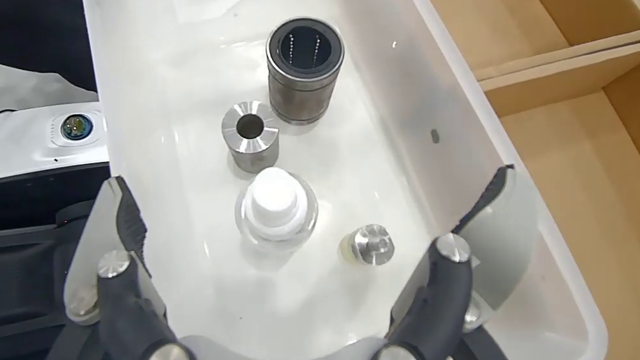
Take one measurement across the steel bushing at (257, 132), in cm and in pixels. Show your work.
Real size ≈ 3.8 cm
Endpoints: (228, 146), (281, 122)
Apparent size = √((281 - 228)² + (146 - 122)²) = 58 px
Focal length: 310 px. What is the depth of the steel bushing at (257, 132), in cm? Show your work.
Depth = focal length × real size / apparent size = 310 × 3.8 / 58 = 20.3 cm
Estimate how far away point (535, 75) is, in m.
0.204
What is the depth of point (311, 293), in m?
0.220
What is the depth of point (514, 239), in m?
0.084
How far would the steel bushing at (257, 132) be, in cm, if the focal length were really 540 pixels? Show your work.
Depth = focal length × real size / apparent size = 540 × 3.8 / 58 = 35.4 cm
